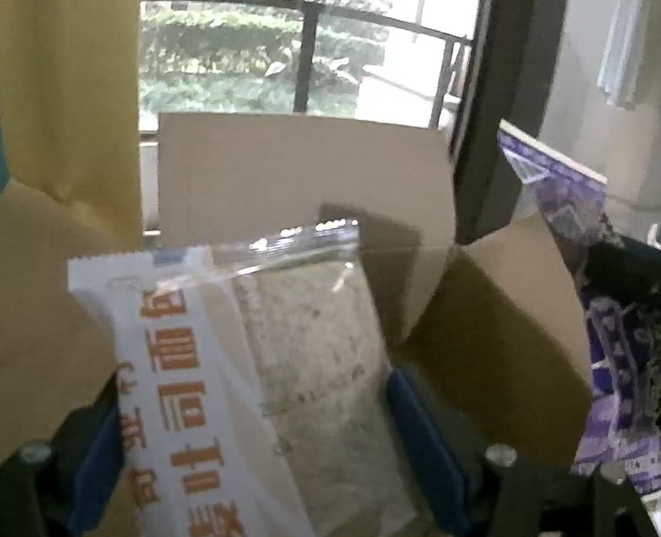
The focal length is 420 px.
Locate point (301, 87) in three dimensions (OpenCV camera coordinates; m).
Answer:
(-0.101, -0.759, 1.633)

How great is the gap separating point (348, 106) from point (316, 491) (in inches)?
78.30

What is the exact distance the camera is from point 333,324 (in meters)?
0.12

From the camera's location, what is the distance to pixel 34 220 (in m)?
0.18

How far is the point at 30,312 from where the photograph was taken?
0.472 ft

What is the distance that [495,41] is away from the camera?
335 millimetres

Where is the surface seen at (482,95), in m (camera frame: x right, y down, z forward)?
(0.155, -0.167, 0.366)

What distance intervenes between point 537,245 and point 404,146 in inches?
5.93

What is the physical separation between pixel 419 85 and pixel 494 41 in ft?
5.87

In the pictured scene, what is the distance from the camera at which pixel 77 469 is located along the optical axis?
2.50 inches

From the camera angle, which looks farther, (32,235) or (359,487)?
(32,235)

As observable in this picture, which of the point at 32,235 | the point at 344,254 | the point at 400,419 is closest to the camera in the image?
the point at 400,419

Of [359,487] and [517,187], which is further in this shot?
[517,187]

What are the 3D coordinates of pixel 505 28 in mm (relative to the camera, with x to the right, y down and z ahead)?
(174, -220, 321)

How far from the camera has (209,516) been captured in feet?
0.26

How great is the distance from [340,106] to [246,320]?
1.94 m

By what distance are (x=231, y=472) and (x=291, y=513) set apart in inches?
0.71

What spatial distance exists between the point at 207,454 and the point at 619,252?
0.18 m

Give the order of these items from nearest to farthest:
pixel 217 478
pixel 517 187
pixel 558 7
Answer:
pixel 217 478 < pixel 558 7 < pixel 517 187

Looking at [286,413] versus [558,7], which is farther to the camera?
[558,7]

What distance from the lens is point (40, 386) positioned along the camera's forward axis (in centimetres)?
12.4

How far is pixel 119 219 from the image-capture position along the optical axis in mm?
241

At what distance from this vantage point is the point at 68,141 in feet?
0.63
